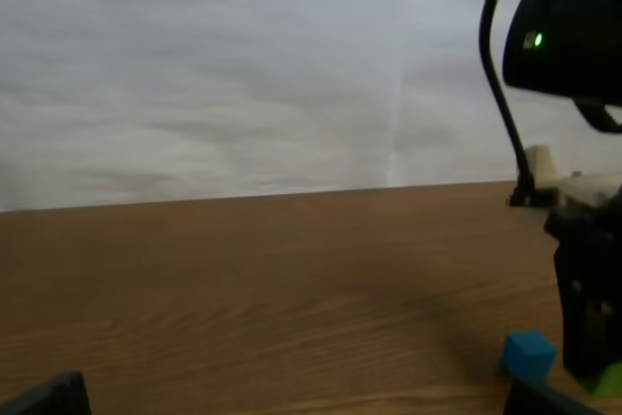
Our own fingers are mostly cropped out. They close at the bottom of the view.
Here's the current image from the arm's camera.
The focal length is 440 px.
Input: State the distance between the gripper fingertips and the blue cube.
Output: 297 mm
